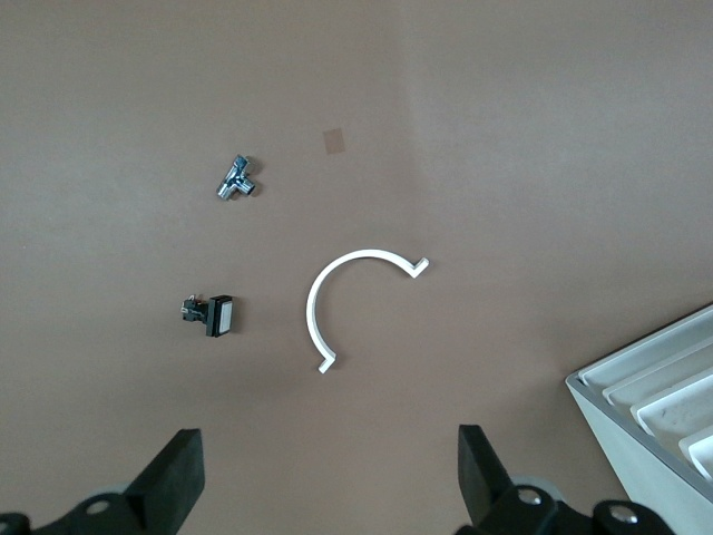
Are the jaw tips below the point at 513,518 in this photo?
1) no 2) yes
1
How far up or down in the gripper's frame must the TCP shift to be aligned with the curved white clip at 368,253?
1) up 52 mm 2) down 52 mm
1
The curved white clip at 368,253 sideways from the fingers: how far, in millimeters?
right 20 mm
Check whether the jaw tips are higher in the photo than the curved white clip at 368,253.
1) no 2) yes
1
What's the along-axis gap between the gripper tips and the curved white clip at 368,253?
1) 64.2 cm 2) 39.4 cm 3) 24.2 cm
2
